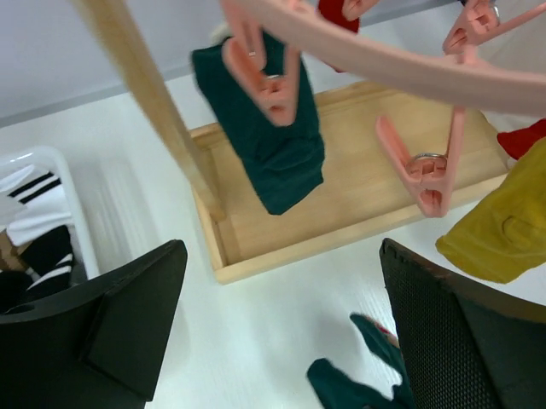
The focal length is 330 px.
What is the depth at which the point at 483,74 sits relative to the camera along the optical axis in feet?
0.350

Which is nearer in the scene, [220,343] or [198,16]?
[220,343]

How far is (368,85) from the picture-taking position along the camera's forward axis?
53.7 cm

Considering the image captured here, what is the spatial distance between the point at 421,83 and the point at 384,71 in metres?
0.014

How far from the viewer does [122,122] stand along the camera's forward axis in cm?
58.3

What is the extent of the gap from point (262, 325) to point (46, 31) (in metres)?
0.533

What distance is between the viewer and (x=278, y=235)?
50.5cm

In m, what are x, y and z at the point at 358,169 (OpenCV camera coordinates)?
(0.131, -0.058, 0.538)

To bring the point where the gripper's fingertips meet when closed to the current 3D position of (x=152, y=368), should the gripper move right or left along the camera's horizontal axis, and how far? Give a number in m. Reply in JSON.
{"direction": "left", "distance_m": 0.044}

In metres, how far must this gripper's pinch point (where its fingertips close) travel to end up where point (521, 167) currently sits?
0.209

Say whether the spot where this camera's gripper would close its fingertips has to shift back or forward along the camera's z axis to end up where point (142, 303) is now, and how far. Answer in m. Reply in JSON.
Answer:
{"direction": "back", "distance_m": 0.043}

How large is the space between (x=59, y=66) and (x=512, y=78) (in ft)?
2.123

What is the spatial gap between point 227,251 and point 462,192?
1.154 ft

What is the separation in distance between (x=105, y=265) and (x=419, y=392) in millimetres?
498

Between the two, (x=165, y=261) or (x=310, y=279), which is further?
(x=310, y=279)

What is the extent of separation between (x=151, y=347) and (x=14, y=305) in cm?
45.2

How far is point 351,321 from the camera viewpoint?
465mm

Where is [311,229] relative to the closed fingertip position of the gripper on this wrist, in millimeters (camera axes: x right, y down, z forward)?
(51, 18, 358)

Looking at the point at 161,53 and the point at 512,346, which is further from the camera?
the point at 161,53

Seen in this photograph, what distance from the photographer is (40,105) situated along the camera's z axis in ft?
1.975

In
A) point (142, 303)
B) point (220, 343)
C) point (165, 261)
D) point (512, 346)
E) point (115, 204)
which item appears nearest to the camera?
point (512, 346)

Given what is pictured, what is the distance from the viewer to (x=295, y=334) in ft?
1.515

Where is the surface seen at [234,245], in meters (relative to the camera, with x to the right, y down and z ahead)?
(-0.065, 0.061, 0.501)

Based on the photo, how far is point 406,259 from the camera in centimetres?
11.8

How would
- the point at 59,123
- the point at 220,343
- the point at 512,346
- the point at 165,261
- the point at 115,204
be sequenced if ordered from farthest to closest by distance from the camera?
the point at 59,123 > the point at 115,204 > the point at 220,343 > the point at 165,261 > the point at 512,346

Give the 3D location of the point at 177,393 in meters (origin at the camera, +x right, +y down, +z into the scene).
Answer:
(-0.133, 0.251, 0.440)

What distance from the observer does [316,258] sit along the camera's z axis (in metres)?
0.496
